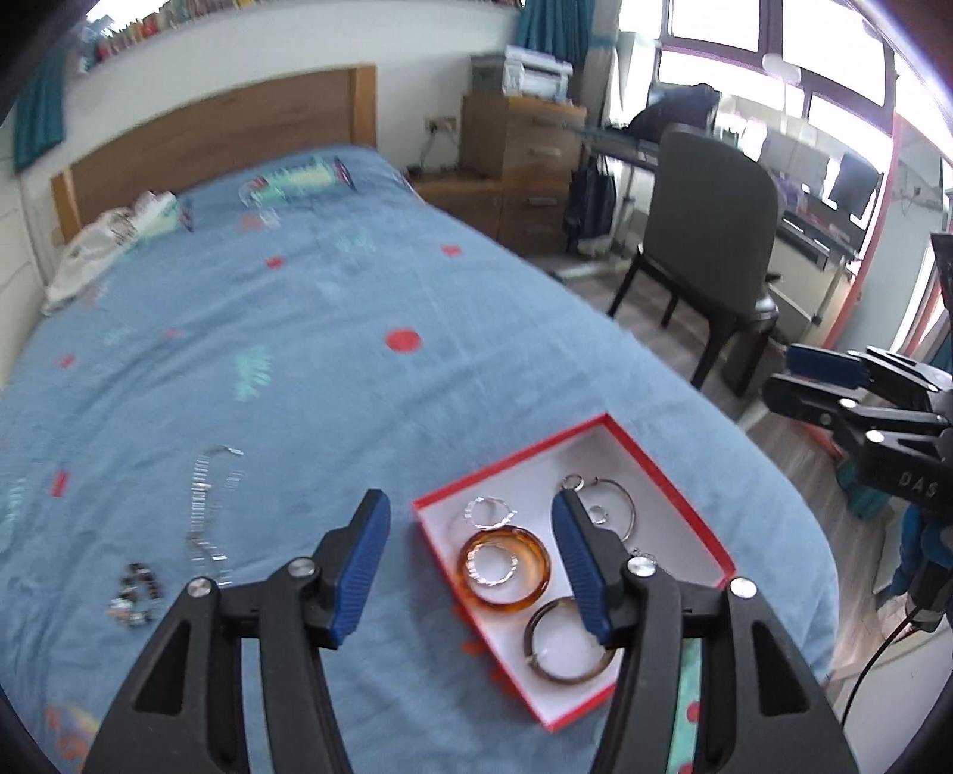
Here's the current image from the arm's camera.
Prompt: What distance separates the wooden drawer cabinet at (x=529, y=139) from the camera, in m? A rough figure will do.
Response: 1.32 metres

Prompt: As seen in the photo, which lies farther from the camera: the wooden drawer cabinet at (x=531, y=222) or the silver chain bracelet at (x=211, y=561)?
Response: the wooden drawer cabinet

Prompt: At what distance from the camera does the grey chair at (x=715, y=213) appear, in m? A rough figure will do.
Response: 0.68 metres

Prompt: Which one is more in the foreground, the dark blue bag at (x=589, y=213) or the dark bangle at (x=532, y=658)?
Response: the dark bangle

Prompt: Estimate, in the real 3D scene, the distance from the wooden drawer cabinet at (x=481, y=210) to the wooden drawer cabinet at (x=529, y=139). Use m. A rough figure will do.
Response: 0.42 metres

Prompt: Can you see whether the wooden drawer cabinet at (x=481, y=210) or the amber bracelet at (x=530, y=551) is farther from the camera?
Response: the wooden drawer cabinet

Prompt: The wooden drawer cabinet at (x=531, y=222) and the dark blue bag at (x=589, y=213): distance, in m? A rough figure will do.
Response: 0.32 metres

